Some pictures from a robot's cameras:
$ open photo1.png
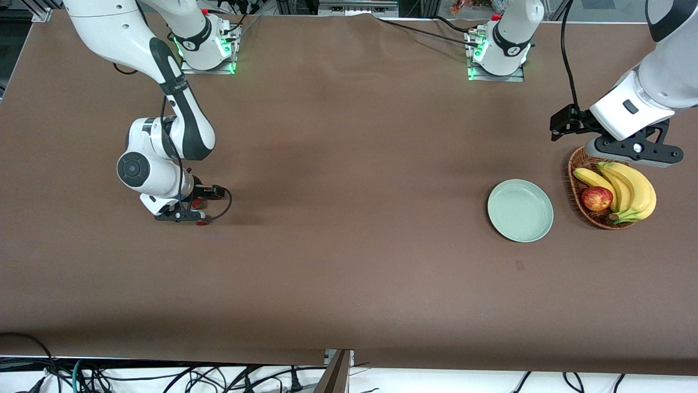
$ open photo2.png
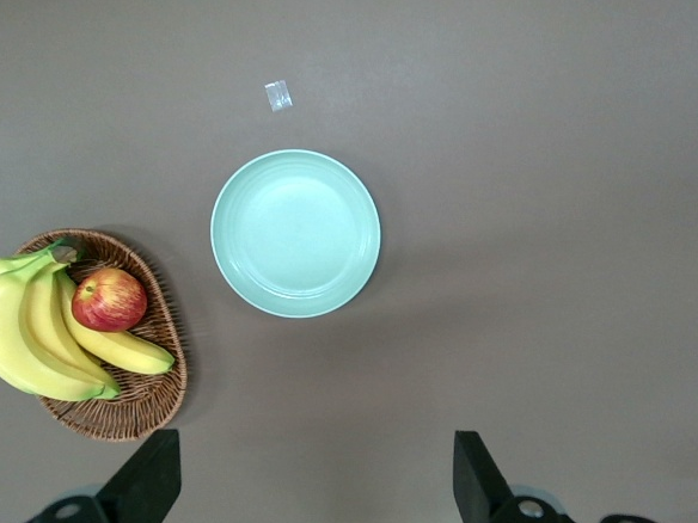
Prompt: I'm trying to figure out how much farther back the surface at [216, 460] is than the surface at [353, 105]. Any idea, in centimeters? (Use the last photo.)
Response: Approximately 10.2 cm

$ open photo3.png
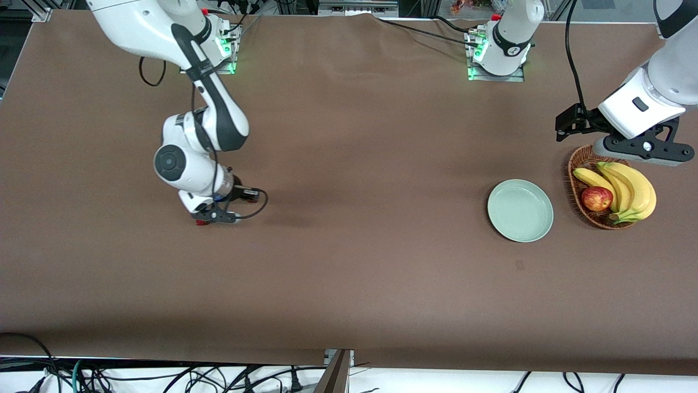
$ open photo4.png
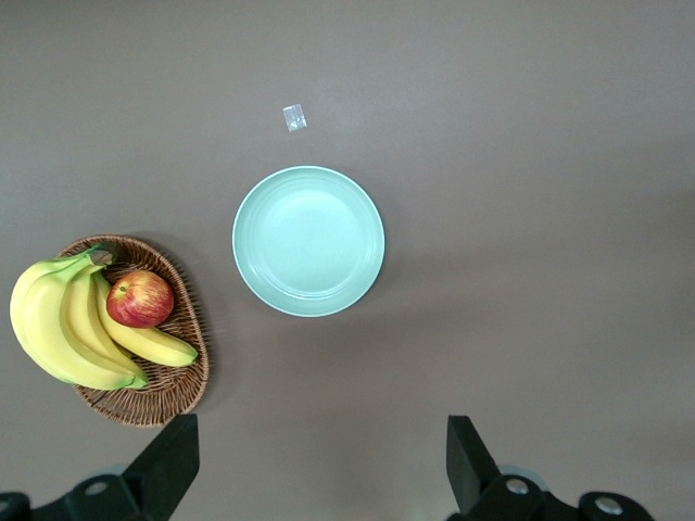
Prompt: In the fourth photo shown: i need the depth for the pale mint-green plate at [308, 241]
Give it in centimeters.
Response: Approximately 56.4 cm

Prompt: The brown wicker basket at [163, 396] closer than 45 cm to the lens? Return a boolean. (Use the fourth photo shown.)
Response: False

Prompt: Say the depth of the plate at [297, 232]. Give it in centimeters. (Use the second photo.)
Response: Approximately 55.7 cm

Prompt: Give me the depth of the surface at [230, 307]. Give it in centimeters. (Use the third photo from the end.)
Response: Approximately 58.5 cm

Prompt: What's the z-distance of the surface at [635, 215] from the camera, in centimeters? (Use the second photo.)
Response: Approximately 54.5 cm

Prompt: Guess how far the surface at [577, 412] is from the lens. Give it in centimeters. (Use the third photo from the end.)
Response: Approximately 59.8 cm

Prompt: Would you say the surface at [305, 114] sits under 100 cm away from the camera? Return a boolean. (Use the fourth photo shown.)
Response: True

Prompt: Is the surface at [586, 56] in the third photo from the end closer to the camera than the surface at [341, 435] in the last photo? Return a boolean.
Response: True

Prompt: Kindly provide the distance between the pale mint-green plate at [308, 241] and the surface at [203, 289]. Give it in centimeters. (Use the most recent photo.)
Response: Approximately 16.5 cm

